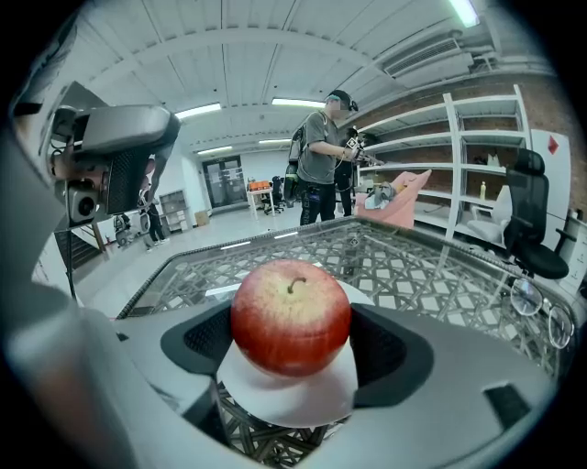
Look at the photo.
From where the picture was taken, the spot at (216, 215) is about 4.87 m away.
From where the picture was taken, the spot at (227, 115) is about 2.35 m away.
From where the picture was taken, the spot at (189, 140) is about 2.86 m away.
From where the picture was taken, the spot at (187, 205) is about 3.22 m away.
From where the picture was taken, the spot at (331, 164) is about 1.09 m away.
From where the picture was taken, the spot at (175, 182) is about 2.91 m away.
